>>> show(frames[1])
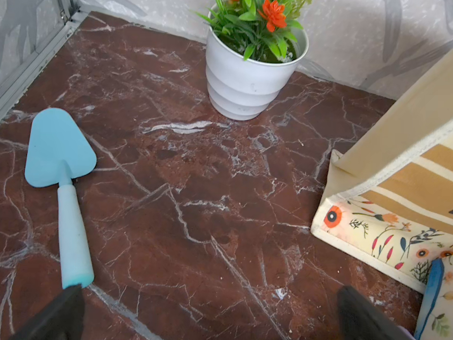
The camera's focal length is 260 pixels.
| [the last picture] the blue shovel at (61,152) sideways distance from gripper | 17.6 cm to the left |
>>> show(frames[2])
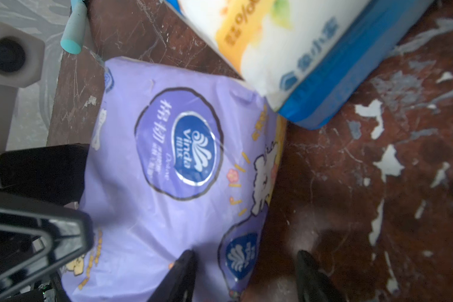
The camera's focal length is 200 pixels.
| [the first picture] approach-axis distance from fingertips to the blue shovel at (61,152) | 21.0 cm |
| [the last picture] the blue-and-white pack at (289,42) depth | 5.2 cm |
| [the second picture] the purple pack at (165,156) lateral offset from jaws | 3.7 cm to the left |
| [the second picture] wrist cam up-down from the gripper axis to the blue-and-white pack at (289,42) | 8.7 cm up |
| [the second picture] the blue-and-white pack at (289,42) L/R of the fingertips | Right |
